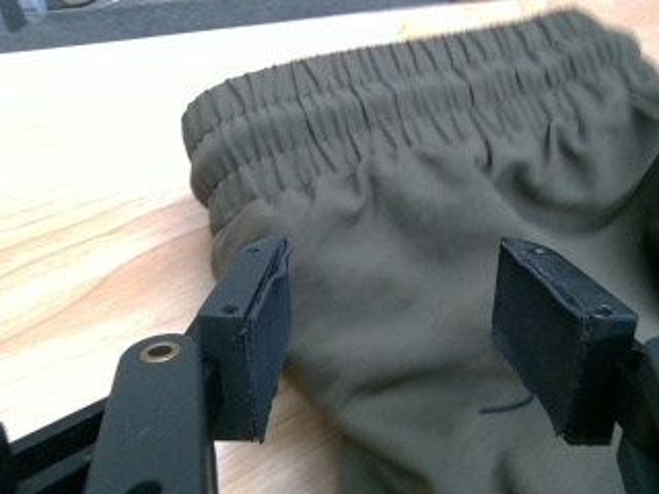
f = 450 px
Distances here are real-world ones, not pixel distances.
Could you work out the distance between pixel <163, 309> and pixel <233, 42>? 15.6 centimeters
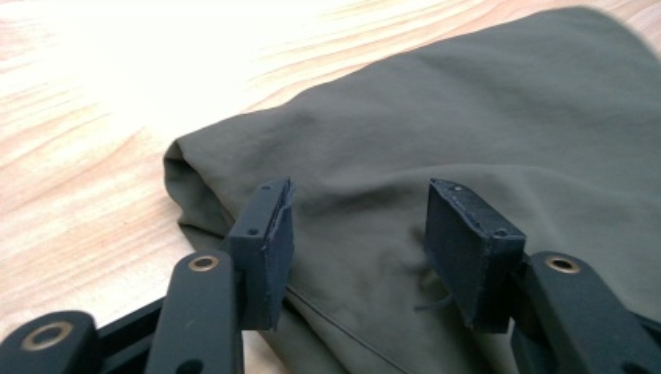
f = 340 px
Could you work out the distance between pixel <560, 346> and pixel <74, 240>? 15.2 centimeters
